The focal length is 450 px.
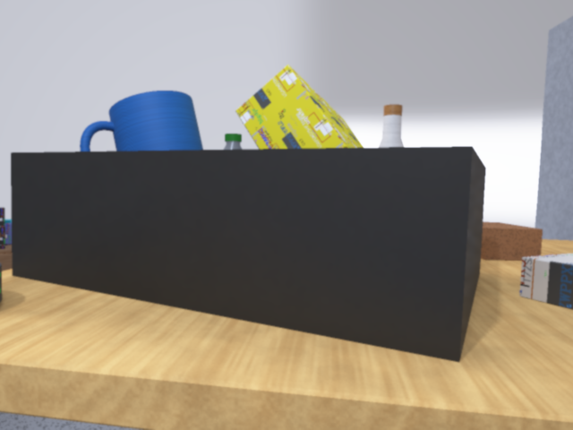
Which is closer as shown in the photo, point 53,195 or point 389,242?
point 389,242

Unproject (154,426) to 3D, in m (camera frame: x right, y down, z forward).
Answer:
(-0.066, 0.107, 0.224)

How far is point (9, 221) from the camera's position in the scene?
6.387ft

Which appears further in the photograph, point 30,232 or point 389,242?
point 30,232

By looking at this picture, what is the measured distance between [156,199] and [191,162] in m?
0.043

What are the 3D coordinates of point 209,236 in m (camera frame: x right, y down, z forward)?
(-0.056, 0.016, 0.326)

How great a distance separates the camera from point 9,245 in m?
1.954

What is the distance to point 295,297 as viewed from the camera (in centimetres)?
30.0

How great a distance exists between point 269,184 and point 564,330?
0.230 meters

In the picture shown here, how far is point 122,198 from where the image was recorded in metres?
0.359

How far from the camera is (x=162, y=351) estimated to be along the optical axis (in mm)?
253

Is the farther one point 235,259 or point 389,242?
point 235,259

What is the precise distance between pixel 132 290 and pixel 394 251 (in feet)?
0.692

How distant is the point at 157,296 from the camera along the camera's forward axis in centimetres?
34.9

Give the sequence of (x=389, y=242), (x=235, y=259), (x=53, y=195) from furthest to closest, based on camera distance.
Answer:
(x=53, y=195) → (x=235, y=259) → (x=389, y=242)

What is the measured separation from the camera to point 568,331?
1.078 feet

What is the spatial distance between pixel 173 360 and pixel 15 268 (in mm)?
271

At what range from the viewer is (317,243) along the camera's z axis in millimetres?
292

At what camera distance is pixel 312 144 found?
38.8cm

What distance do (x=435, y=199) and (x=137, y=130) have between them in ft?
0.987

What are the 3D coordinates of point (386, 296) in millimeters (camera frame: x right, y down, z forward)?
(59, 48, 276)

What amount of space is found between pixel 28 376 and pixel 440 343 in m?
0.226

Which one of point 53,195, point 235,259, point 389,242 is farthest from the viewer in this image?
point 53,195
